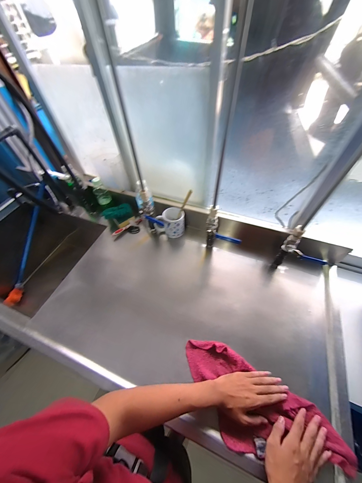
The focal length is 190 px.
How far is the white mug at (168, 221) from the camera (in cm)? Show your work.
Edges: (171, 207), (171, 238)
Physical span ~ 13.0 cm
Apparent span = 238 - 207 = 31 px
Depth = focal length * physical span / apparent span = 190 * 13.0 / 31 = 79.7 cm
